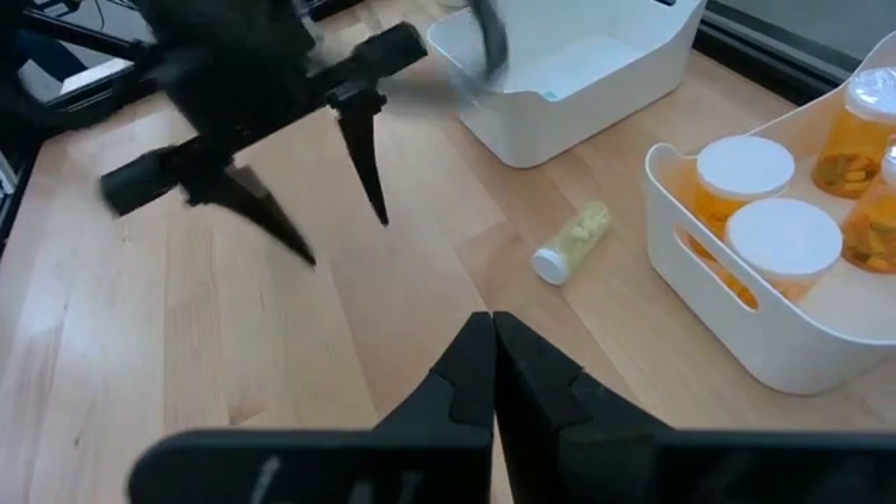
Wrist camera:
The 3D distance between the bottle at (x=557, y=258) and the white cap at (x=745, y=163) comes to 115mm.
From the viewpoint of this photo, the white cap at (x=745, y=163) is 241mm away.
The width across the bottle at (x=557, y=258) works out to 22mm.
